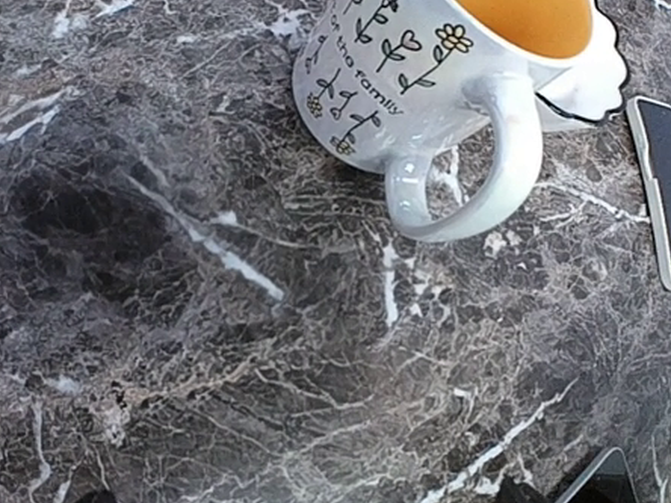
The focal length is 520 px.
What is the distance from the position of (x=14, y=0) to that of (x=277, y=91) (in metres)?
0.144

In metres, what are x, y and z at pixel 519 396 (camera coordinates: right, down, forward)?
(0.100, 0.078, 0.263)

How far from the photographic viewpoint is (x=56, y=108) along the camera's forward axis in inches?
7.97

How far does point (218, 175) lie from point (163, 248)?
0.041 metres

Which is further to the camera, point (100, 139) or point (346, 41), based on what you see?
point (100, 139)

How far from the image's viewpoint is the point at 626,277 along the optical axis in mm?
316

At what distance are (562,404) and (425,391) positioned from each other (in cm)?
9.7

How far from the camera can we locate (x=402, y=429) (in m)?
0.234

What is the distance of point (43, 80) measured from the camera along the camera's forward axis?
20.2 centimetres

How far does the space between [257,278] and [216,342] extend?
0.108 ft

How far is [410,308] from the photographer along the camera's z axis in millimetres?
248

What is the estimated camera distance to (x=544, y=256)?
288 millimetres

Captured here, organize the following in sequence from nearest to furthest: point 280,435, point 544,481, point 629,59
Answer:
point 280,435 → point 544,481 → point 629,59

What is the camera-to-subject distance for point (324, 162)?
9.68 inches

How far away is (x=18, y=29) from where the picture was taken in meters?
0.201

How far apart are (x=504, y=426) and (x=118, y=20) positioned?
28.5 cm

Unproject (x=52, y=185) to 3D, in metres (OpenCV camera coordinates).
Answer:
(-0.120, -0.028, 0.196)

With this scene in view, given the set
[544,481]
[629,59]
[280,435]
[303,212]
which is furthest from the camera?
[629,59]

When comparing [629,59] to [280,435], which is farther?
[629,59]

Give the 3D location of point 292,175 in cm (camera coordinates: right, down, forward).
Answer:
(-2.0, -3.5, 23.8)

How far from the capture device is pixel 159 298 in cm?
20.5

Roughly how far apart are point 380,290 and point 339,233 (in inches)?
1.30

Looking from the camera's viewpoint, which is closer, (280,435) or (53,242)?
(53,242)
